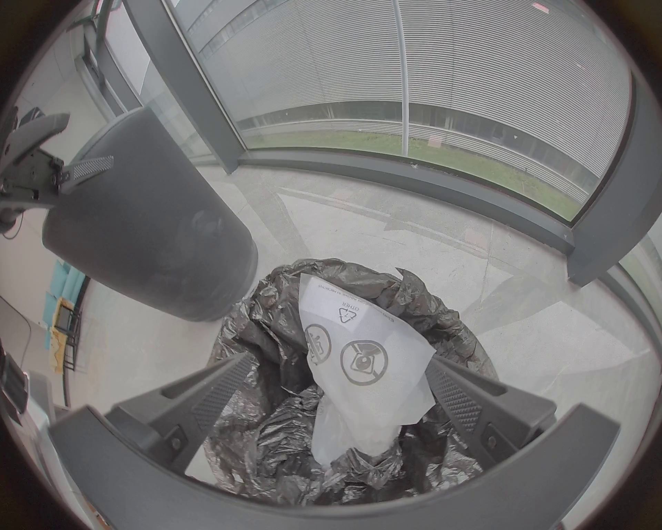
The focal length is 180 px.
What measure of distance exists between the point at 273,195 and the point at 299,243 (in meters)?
0.279

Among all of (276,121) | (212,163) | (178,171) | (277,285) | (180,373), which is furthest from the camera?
(212,163)

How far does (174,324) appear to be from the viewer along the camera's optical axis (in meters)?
0.456

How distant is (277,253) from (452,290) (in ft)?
1.423

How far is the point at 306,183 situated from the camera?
0.604 m

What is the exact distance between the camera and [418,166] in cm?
45.6

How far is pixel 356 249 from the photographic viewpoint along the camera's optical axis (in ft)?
1.400

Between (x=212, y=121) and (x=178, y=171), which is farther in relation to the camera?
(x=212, y=121)

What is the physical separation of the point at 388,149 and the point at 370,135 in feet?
0.237

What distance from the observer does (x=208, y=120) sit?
0.587 meters

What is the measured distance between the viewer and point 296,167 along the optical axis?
65.9 centimetres

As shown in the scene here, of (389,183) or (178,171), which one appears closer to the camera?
(178,171)

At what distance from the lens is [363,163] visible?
518 millimetres

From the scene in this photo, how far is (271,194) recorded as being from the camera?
0.628m

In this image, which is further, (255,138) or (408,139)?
(255,138)

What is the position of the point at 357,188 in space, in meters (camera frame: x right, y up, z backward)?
(0.082, 0.243, -0.530)

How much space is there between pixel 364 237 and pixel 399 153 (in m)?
0.301

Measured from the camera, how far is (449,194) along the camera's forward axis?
15.99 inches

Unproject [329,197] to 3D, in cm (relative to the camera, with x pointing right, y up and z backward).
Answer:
(-0.5, 21.4, -53.9)

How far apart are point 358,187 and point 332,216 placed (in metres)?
0.138

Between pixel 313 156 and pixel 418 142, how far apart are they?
37.7 centimetres

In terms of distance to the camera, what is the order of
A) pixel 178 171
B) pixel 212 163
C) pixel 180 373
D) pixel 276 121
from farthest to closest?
pixel 212 163
pixel 276 121
pixel 180 373
pixel 178 171

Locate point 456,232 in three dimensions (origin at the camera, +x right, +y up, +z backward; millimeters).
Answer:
(308, 85, -382)
